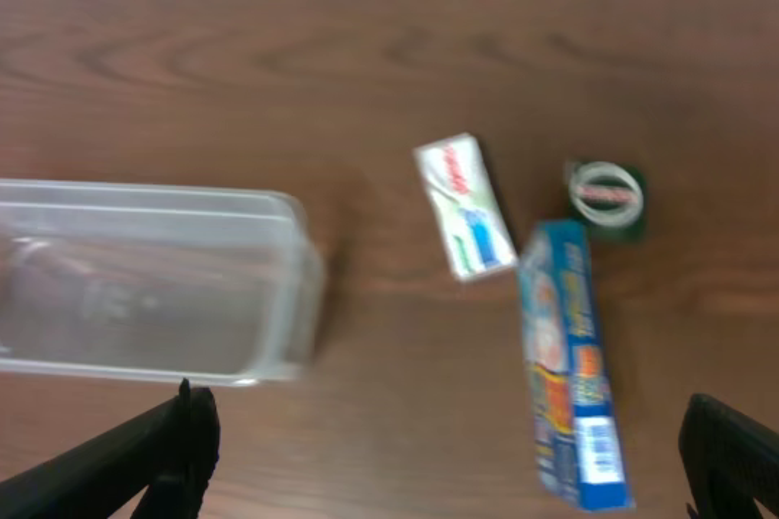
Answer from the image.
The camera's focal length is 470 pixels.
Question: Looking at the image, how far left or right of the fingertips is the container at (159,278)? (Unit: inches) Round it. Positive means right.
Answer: -10

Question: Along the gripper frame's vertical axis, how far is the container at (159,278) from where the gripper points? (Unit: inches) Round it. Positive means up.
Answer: -5

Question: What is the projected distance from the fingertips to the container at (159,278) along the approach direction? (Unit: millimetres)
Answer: 296

